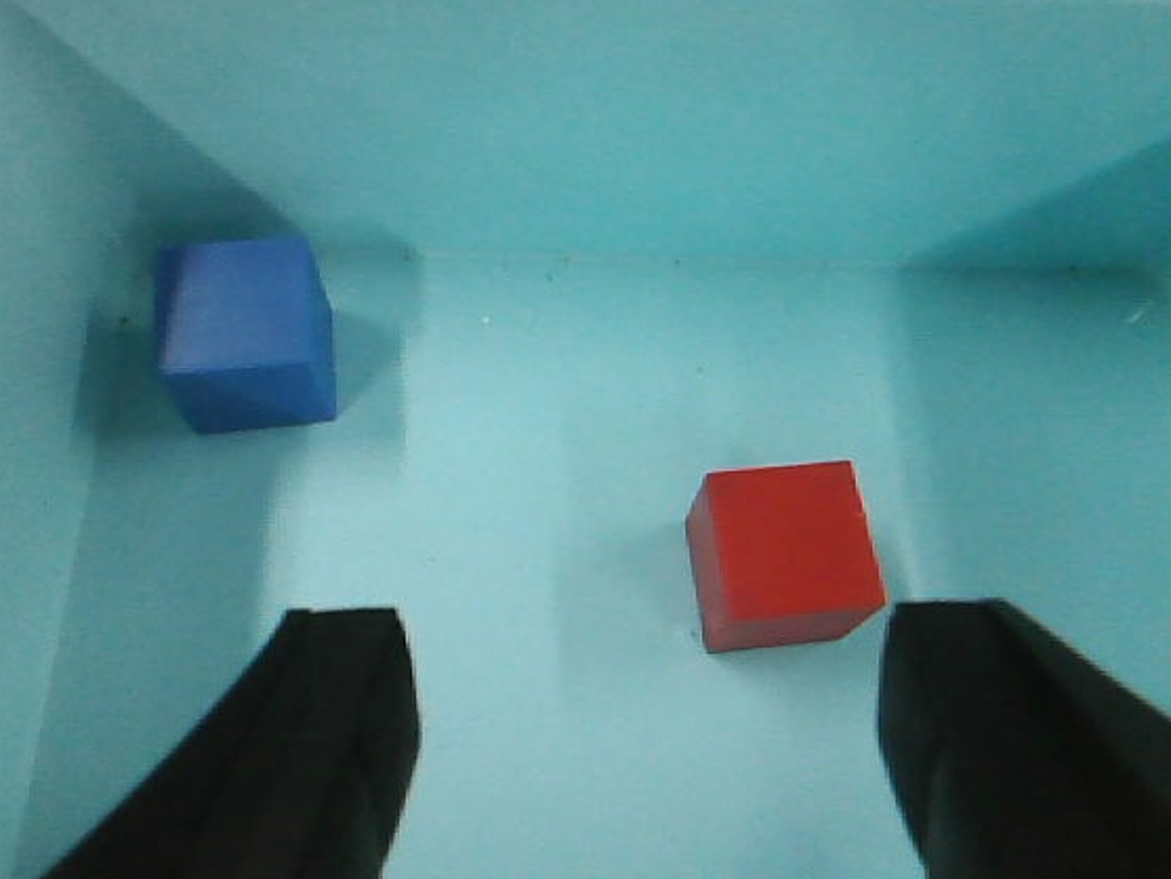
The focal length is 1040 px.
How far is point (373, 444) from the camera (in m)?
0.274
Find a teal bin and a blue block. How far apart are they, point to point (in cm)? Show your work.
Teal bin: at (654, 223), depth ≈ 29.3 cm
Blue block: at (242, 308), depth ≈ 24.8 cm
Difference in the image plane ≈ 10.3 cm
Depth difference = 29.3 − 24.8 = 4.5 cm
Straight-line distance = √(difference in the image plane² + depth difference²) = √(10.3² + 4.5²) = 11.2 cm
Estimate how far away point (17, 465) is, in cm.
23.3
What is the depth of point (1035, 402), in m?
0.301
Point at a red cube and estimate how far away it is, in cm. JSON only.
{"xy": [781, 535], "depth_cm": 23.6}
